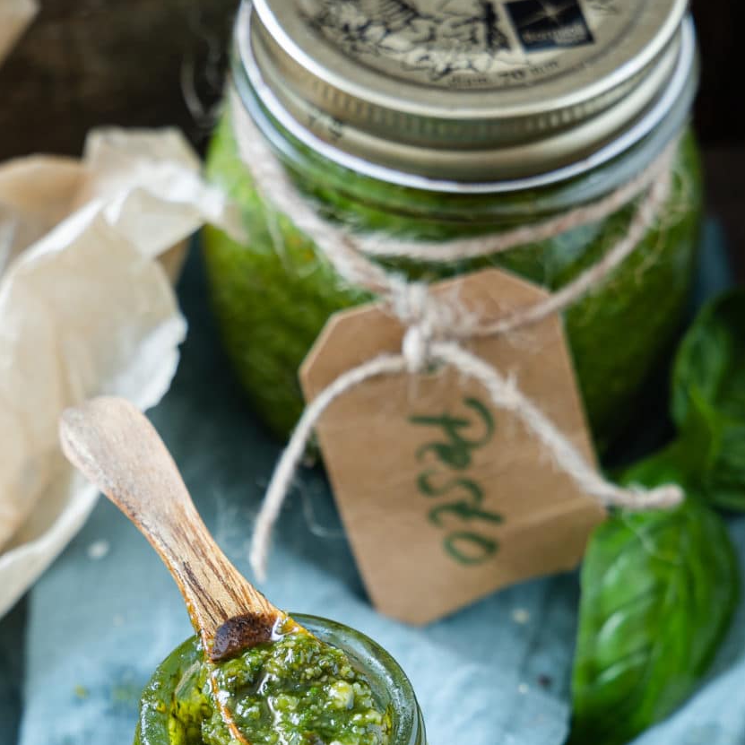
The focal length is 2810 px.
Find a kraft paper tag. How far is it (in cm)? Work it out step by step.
Location: (453, 454)
Edge pixels: (434, 286), (463, 605)
Apparent span = √((463 - 434)² + (605 - 286)²) = 320 px
Actual span ≈ 6.5 cm
Depth = focal length × actual span / apparent span = 2810 × 6.5 / 320 = 57.1 cm
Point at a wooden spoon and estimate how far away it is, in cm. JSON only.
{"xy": [185, 556], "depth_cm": 48.2}
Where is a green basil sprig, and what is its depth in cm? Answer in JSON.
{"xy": [647, 619], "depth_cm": 56.1}
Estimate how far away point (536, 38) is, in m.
0.534
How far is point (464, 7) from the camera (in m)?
0.542
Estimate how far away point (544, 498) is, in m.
0.578
